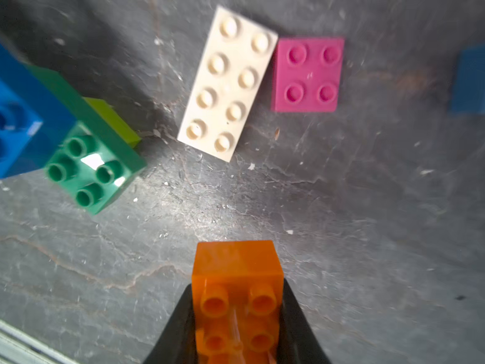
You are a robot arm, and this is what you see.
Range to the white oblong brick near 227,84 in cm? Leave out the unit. 11.0
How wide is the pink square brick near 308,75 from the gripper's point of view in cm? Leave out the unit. 3.4
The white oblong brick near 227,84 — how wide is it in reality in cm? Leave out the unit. 3.3
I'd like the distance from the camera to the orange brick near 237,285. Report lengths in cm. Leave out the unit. 7.3
